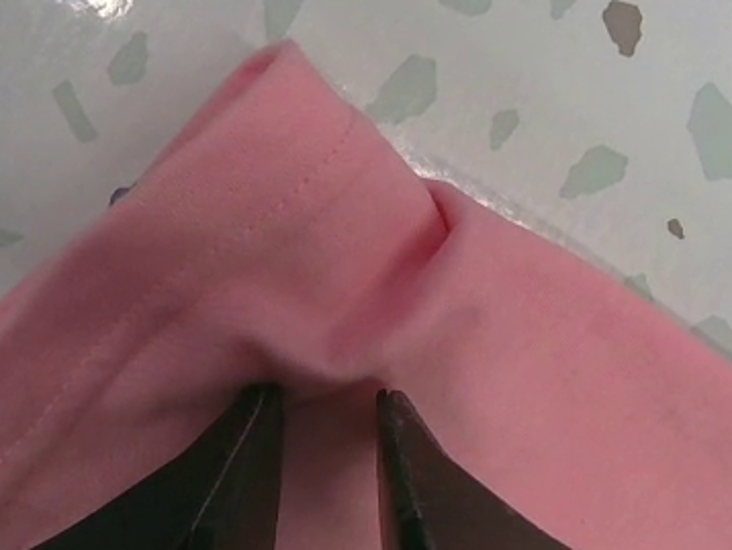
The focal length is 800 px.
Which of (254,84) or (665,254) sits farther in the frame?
(665,254)

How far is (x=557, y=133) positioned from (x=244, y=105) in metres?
0.063

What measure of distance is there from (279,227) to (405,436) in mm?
45

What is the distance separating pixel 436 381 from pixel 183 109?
69 mm

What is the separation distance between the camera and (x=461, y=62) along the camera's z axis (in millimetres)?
151

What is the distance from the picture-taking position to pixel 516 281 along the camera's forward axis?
156 millimetres

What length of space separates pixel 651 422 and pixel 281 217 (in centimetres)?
9.3

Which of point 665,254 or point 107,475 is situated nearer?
point 107,475

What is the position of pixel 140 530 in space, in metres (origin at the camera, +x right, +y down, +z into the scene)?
(-0.023, 0.026, 0.082)

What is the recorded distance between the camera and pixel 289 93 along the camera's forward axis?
13.9 centimetres

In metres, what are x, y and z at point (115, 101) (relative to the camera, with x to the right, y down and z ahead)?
(-0.043, -0.030, 0.137)

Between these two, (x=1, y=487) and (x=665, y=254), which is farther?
(x=665, y=254)

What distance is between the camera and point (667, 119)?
0.542 feet

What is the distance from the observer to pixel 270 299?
14.3cm

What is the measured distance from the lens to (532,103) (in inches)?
6.17

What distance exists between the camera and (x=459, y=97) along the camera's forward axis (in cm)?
15.3

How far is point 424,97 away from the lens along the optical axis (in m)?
0.151

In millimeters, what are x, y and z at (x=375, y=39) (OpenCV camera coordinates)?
(2, -43, 146)

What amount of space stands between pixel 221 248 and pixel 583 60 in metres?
0.081

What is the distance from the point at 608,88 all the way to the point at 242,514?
0.361 ft

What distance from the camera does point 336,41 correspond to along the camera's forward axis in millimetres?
145
